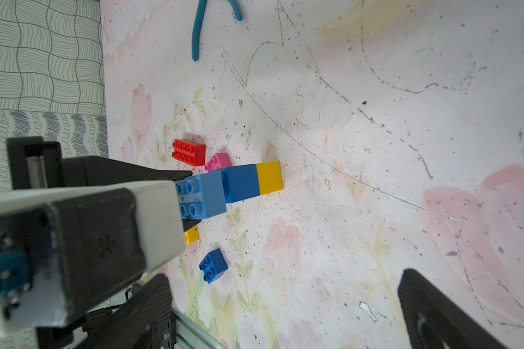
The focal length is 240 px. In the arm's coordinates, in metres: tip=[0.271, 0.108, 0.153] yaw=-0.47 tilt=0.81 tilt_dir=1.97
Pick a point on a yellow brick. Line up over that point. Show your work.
Yellow brick: pixel (269, 175)
Where the gripper would land: (386, 216)
Offset right in the picture ~ -0.115 m
Offset up in the picture ~ 0.028 m
Picture right, in the arm's axes = (cos(yaw), sin(yaw)) = (cos(-0.47), sin(-0.47)) = (0.892, -0.453)
Picture up, in the arm's axes = (-sin(yaw), cos(yaw)) = (0.453, 0.892)
Move = offset right * picture right + offset up * picture up = -0.115 * (0.892, -0.453) + 0.028 * (0.453, 0.892) = (-0.090, 0.077) m
New position = tip + move = (0.271, 0.108) + (-0.090, 0.077) = (0.181, 0.185) m
Length of the move = sqrt((-0.090)**2 + 0.077**2) = 0.118 m
Lined up already (within 0.02 m)? 0.118 >= 0.02, so no
